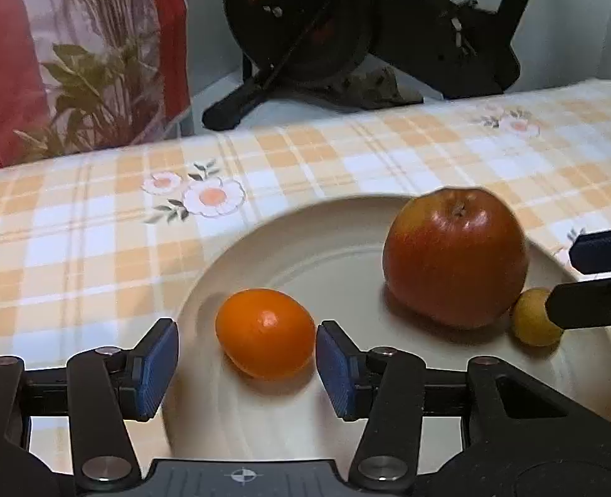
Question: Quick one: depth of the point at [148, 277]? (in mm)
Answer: ~236mm

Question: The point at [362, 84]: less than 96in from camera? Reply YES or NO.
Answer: YES

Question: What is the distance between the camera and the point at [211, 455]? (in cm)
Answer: ~15.5cm

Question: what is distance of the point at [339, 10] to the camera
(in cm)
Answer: ~111.4cm

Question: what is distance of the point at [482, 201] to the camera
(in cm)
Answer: ~19.3cm

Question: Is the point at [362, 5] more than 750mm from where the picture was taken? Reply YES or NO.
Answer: YES

